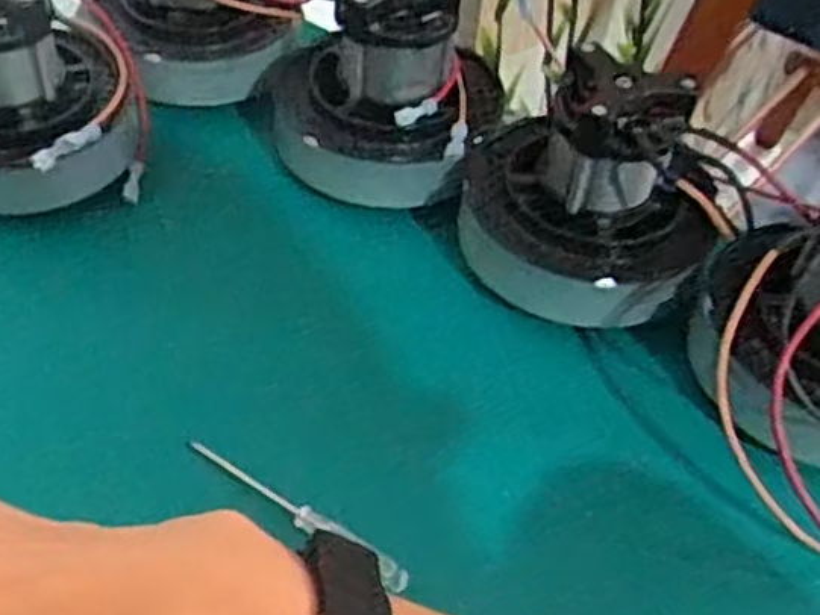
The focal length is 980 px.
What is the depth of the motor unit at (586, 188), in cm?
48.7
